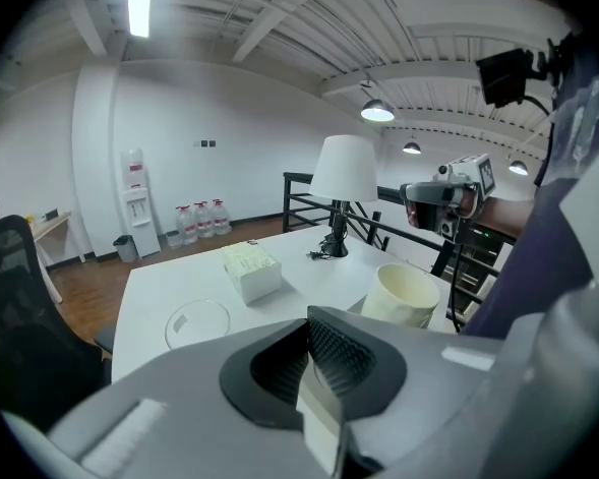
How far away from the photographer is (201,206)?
2.055 m

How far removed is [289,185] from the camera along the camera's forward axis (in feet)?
4.942

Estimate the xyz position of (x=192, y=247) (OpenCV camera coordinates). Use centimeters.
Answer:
(-149.2, 11.9, 190.4)

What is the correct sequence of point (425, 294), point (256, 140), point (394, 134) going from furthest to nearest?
point (394, 134)
point (256, 140)
point (425, 294)

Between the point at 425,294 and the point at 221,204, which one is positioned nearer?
the point at 425,294

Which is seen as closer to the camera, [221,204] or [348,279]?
[348,279]

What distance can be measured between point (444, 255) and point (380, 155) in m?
4.811

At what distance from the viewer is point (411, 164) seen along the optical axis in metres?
3.339

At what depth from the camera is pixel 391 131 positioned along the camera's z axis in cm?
352.2

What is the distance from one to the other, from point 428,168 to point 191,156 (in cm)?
507.9

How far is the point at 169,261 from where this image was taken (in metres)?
0.388

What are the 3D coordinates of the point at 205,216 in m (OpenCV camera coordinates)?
(-1.408, -0.347, 2.095)

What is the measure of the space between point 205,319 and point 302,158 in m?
3.211

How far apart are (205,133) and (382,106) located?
2492 mm

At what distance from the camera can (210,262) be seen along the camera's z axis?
41.3 centimetres

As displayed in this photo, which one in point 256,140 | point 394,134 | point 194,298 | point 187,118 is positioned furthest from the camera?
point 394,134

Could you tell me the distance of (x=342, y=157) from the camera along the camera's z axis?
36.1 cm

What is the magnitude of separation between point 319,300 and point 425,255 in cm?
378.6

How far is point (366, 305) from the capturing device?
187 mm

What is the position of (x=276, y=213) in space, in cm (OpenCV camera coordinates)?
(-46.2, -52.3, 298.1)

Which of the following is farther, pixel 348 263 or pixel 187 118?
pixel 187 118

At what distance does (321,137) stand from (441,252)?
3227mm

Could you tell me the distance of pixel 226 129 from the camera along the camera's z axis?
6.314ft
